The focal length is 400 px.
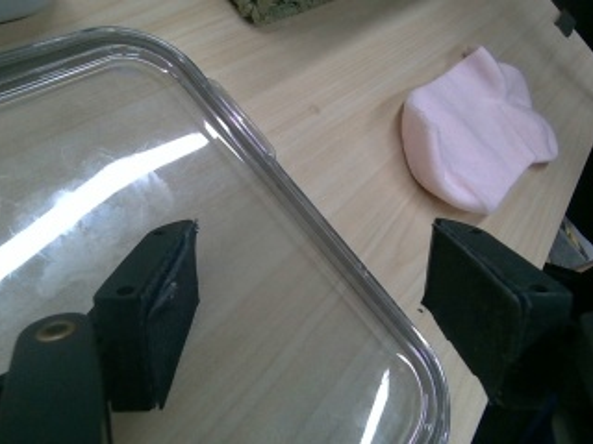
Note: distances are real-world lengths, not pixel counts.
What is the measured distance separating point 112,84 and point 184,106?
0.088 ft

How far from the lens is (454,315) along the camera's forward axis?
90 mm

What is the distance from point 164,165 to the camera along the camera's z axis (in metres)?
0.142

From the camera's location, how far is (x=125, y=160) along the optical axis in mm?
136

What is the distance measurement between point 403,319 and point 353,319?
0.026 meters

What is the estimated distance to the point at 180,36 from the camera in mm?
168

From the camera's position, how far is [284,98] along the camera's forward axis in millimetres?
186

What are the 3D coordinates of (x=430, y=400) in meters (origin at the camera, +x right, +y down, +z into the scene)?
(0.053, 0.071, 0.162)

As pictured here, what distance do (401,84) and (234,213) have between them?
14.4cm

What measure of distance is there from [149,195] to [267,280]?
52mm

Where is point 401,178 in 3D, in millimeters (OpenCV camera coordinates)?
(53, -22, 208)

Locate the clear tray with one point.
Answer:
[252,139]

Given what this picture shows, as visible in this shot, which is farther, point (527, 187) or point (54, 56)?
point (527, 187)

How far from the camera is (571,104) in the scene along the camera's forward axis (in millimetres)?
357

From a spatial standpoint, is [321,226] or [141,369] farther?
[321,226]

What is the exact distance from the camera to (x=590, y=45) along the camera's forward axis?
0.450 meters

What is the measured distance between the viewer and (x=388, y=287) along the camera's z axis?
17.7 centimetres

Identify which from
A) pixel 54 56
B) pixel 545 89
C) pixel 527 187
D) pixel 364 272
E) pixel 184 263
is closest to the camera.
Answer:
pixel 184 263
